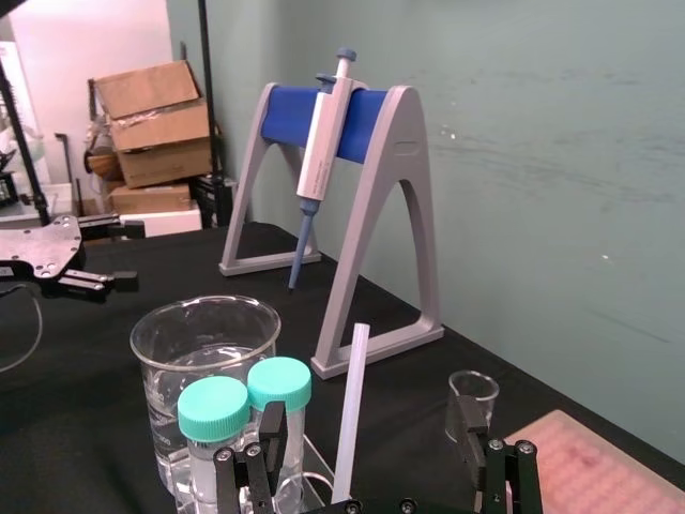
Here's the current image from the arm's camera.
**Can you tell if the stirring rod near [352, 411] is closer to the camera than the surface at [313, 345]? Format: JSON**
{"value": true}

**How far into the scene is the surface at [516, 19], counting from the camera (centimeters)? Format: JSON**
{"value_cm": 64.2}

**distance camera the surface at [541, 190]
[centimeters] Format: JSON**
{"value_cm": 66.3}

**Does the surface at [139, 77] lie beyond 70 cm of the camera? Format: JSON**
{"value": true}

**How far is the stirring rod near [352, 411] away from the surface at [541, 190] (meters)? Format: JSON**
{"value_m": 0.603}

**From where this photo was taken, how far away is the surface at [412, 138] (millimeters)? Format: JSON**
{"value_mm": 377}

